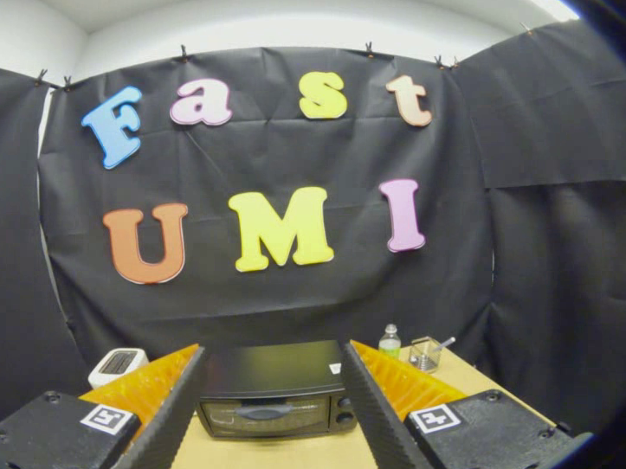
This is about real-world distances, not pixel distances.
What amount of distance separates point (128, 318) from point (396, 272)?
39.01 inches

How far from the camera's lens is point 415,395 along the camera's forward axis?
8.8cm

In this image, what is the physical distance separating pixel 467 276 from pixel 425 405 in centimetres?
116.0

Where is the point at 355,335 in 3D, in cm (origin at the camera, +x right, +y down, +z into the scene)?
(16.4, 41.9, 97.3)

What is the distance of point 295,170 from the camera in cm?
101.3

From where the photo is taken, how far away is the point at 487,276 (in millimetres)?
1062

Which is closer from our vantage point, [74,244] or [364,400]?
[364,400]

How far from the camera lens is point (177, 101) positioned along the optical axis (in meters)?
0.916

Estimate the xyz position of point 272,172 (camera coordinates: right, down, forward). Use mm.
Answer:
(-142, -257, 993)

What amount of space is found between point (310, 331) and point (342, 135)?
0.855m

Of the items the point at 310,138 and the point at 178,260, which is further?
the point at 310,138

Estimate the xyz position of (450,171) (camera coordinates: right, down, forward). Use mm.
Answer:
(598, -311, 1095)

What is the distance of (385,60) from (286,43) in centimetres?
49.4

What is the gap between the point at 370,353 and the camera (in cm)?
13.3

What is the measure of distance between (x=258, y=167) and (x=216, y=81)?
1.581ft

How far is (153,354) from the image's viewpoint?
79.3 centimetres

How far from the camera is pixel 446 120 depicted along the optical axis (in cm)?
110.7

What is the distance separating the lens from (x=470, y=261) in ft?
3.482

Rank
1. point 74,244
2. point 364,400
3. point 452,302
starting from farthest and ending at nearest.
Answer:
point 452,302, point 74,244, point 364,400

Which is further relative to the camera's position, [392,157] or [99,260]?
[392,157]

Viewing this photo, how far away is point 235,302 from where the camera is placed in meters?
0.894

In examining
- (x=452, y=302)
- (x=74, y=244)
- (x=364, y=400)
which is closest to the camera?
(x=364, y=400)

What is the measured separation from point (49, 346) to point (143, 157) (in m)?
0.886
